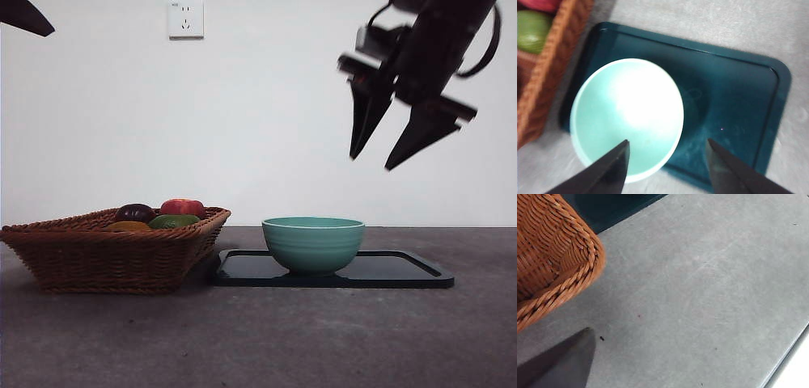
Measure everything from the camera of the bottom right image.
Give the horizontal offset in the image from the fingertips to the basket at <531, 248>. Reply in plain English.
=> To be in line with the basket at <531, 248>, the fingertips should slide 18.1 cm to the left.
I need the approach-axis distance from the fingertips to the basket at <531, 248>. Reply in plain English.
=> Along where the gripper points, the separation between its tips and the basket at <531, 248> is 21.1 cm.
